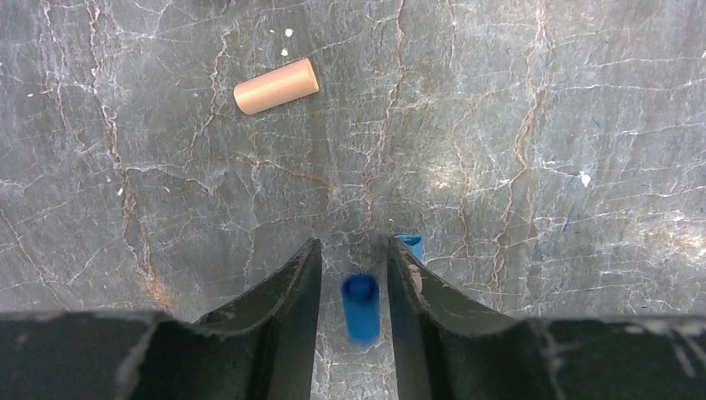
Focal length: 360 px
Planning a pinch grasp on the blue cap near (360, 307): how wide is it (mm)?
~16 mm
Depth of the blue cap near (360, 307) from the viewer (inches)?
~6.4 in
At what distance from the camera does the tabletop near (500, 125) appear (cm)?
~14.2 cm
